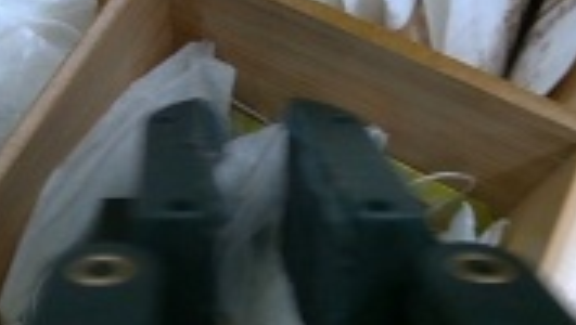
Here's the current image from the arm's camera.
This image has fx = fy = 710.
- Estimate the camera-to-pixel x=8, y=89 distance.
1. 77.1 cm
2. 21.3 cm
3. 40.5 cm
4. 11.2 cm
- 4. 11.2 cm
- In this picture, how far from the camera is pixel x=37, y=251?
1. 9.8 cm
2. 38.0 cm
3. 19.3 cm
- 1. 9.8 cm
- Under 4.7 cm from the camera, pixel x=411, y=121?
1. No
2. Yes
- 1. No
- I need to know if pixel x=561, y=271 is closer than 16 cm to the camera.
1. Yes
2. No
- 1. Yes
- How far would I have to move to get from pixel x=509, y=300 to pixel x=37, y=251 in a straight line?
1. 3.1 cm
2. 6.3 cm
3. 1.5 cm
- 2. 6.3 cm
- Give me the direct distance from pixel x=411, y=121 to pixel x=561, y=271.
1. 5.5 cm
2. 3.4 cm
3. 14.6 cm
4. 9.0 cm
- 2. 3.4 cm
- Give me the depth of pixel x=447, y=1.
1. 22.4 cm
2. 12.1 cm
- 2. 12.1 cm
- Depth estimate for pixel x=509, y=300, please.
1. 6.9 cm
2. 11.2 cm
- 1. 6.9 cm
